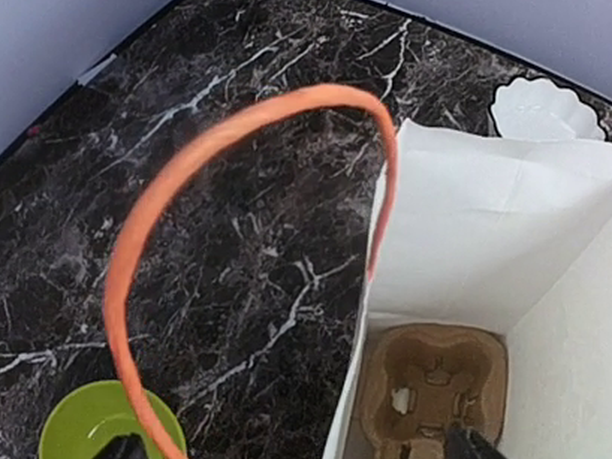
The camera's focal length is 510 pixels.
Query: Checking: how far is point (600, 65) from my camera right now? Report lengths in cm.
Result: 60.8 centimeters
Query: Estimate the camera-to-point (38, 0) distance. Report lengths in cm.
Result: 48.1 centimeters
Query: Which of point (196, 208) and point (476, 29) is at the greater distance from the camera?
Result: point (476, 29)
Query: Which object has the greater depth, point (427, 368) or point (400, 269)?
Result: point (427, 368)
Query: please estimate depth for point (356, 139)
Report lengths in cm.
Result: 53.1 centimeters
